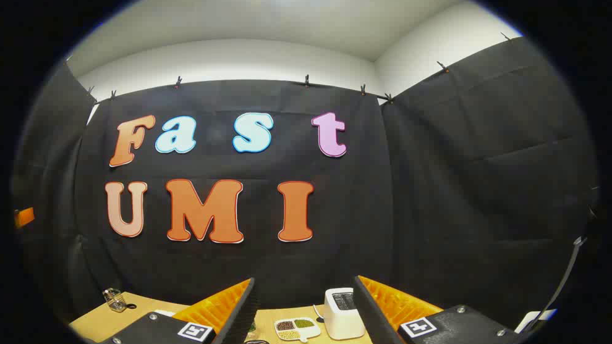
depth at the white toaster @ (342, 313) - 41.7 centimetres
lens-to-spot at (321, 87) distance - 111.9 centimetres
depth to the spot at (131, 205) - 64.7 centimetres
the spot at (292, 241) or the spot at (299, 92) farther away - the spot at (299, 92)
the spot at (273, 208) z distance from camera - 85.8 centimetres
